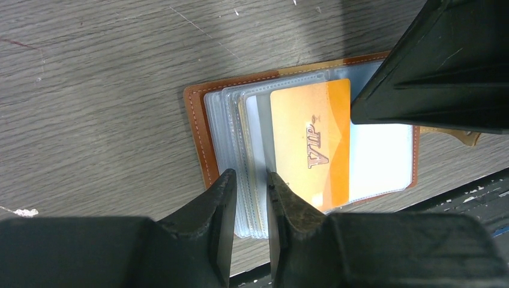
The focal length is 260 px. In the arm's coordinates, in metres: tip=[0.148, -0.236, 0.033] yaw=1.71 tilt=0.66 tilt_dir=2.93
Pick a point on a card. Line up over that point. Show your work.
Card: at (310, 107)
Going straight down, the gripper lands at: (248, 174)
Error right in the picture ≈ 0.036 m
Error up in the picture ≈ 0.038 m
Picture right, in the arm's axes = (cos(yaw), sin(yaw)) = (cos(1.71), sin(1.71)) = (-0.139, 0.990)
Picture up, in the arm's axes = (-sin(yaw), cos(yaw)) = (-0.990, -0.139)
Move = error right × picture right + error up × picture up = 0.036 × (-0.139, 0.990) + 0.038 × (-0.990, -0.139) = (-0.043, 0.030) m
Target = tip + move = (0.148, -0.236) + (-0.043, 0.030) = (0.105, -0.206) m
Length of the move = √((-0.043)² + 0.030²) = 0.052 m
Lined up before moving (within 0.02 m)? 0.052 ≥ 0.02, so no
